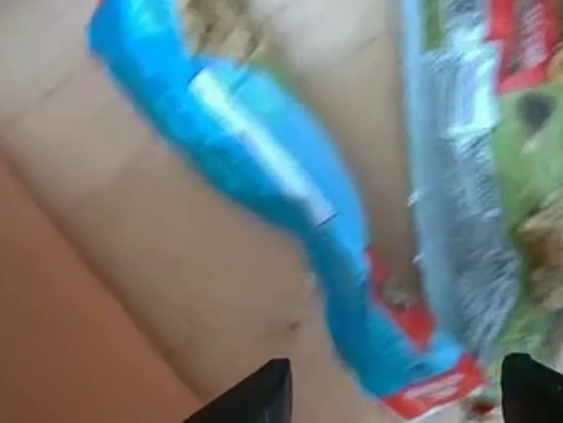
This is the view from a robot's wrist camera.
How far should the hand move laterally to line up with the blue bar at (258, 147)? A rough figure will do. Estimate: 3 cm to the left.
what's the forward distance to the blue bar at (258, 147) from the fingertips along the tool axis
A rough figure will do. It's 2 cm.
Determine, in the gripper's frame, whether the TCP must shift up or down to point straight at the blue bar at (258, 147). Move up.
